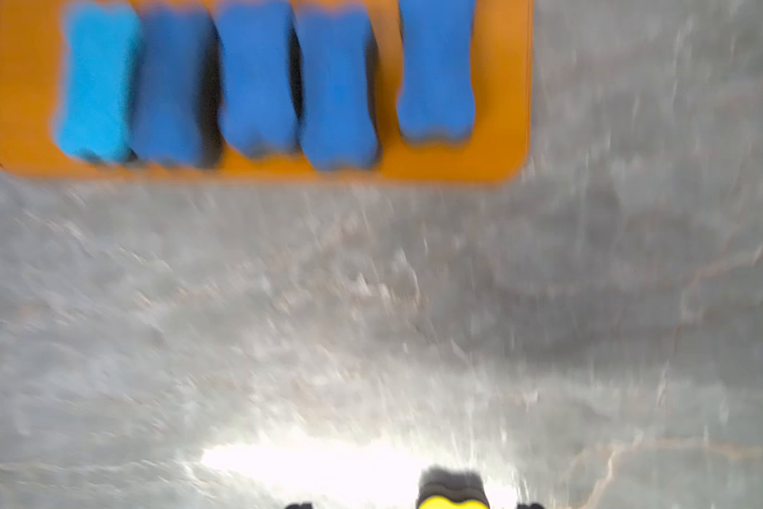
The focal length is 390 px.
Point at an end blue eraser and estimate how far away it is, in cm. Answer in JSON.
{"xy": [436, 105], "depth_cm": 18.1}
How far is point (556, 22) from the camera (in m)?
0.211
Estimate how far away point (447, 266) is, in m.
0.212
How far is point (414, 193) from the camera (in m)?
0.213
